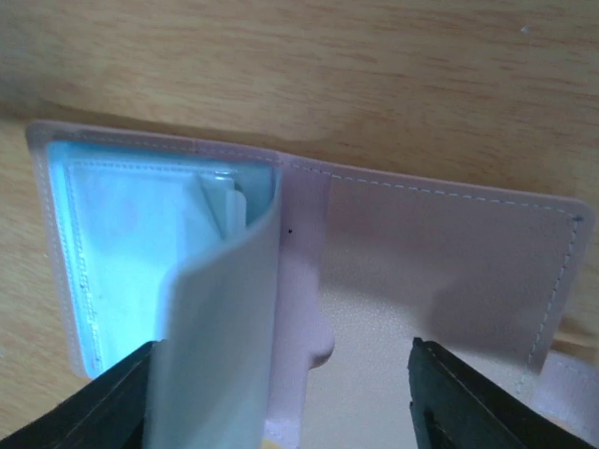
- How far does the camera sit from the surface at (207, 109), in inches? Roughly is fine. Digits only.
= 4
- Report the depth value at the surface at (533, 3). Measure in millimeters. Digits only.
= 83
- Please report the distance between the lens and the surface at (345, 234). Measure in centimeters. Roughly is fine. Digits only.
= 11
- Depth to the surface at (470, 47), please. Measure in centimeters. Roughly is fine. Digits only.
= 9
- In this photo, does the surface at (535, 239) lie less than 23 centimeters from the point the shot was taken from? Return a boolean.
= True
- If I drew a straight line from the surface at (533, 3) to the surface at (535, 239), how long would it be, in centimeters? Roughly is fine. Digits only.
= 5
